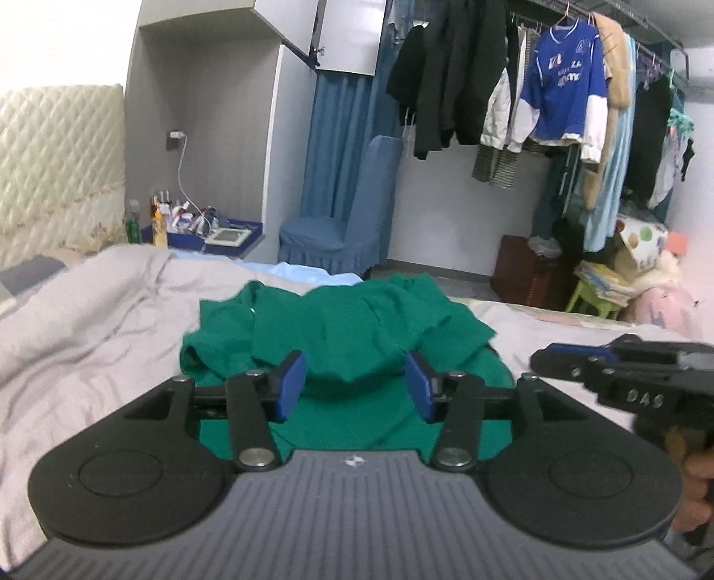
What's the depth to the spot at pixel (296, 192), in meters?
2.04 m.
What's the depth to the spot at pixel (630, 178), in meters?
1.26 m.
What's the depth to the spot at pixel (534, 67), in meters?
1.25 m.
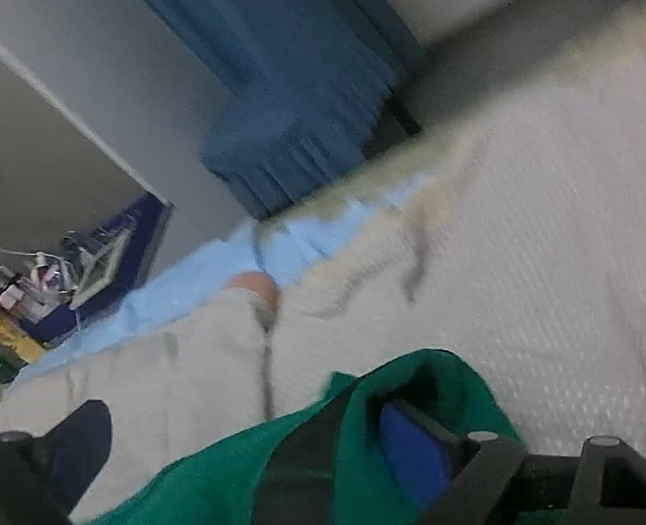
What's the depth to the spot at pixel (519, 249), in meters?
0.30 m.
What's the depth to the spot at pixel (451, 97), in meters?
1.71 m.
What's the depth to the spot at pixel (571, 233), in meters?
0.29 m.
